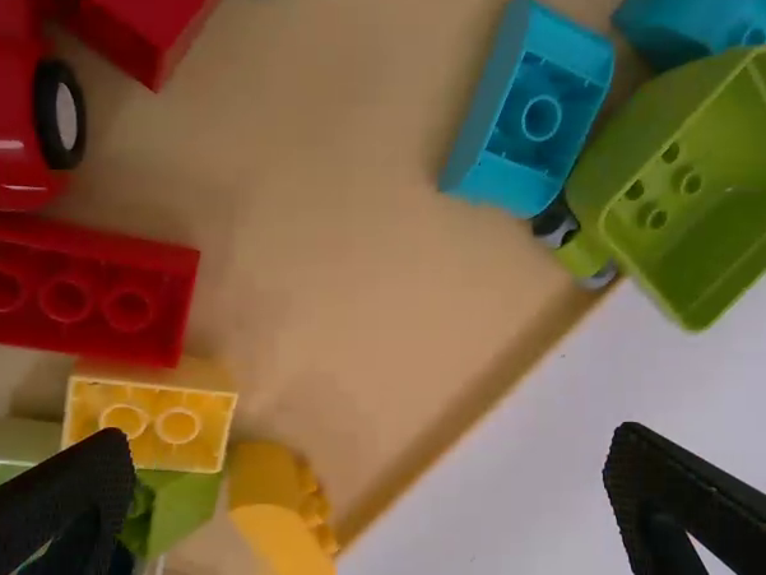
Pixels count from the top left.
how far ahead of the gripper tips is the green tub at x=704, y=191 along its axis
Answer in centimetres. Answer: Estimated 9.4 cm.
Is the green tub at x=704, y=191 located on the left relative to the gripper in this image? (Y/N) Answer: N.
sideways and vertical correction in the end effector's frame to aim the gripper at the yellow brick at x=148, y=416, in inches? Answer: It's 2.8 in to the left and 1.5 in down in the gripper's frame.
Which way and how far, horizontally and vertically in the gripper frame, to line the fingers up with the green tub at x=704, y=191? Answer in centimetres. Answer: The in-plane displacement from the gripper axis to the green tub at x=704, y=191 amounts to 11.4 cm to the right and 2.4 cm up.
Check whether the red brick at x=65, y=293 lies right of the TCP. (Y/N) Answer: N.
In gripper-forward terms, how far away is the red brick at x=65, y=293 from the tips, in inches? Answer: Roughly 2.1 in.
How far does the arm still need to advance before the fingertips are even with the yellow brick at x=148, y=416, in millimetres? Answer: About 52 mm along the axis.
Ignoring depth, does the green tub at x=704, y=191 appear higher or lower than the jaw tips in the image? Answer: In the image, the green tub at x=704, y=191 appears higher than the jaw tips.
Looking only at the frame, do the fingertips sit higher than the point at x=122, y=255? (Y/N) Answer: N.
